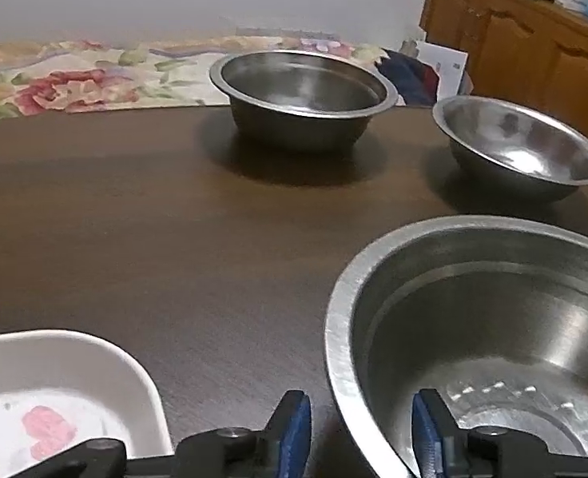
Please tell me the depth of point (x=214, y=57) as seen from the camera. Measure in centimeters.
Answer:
139.4
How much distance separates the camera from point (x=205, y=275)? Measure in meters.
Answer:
0.287
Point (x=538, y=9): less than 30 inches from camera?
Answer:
no
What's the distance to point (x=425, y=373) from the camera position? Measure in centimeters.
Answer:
21.7
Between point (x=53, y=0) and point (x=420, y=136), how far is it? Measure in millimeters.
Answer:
1920
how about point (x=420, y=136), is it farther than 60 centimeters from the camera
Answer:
no
